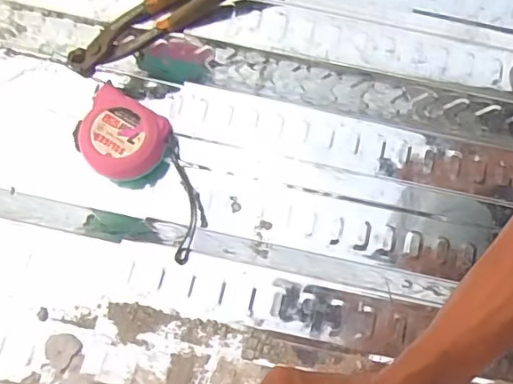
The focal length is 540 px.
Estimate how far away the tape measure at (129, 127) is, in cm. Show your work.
Edge pixels: (84, 117), (159, 164)
Actual span ≈ 8.7 cm
Apparent span = √((159 - 84)² + (164 - 117)²) = 89 px
Distance = focal length · actual span / apparent span = 540 · 8.7 / 89 = 52.8 cm
